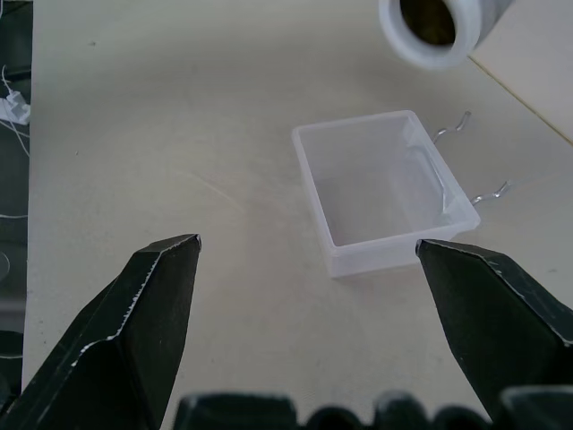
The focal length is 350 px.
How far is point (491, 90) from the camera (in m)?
0.30
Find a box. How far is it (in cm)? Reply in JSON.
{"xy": [381, 193], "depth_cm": 22.9}
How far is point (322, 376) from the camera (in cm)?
15.9
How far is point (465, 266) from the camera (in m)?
0.08
